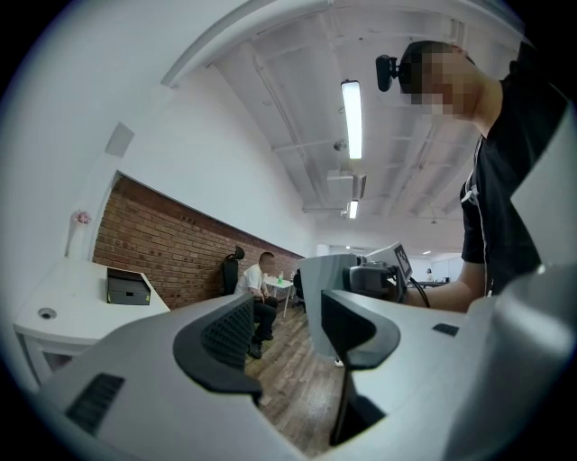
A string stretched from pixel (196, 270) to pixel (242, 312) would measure 1.609 meters.
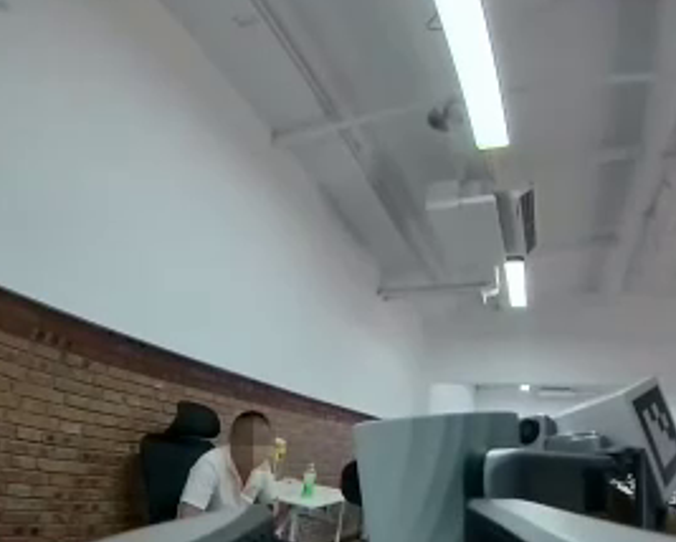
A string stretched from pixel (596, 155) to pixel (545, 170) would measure 0.418 meters.
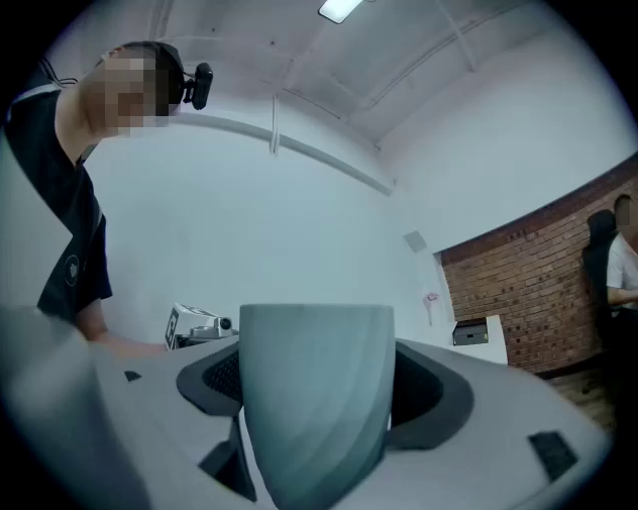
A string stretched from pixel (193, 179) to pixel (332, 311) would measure 0.766 meters.
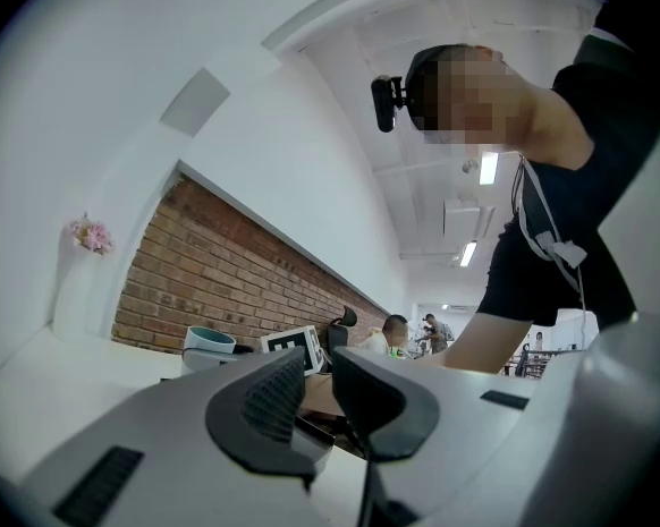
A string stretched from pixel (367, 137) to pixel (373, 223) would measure 1.055 meters.
